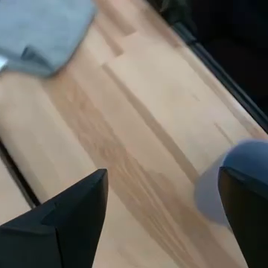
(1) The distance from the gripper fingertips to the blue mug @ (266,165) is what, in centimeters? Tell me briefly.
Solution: Estimated at 20.6 centimetres.
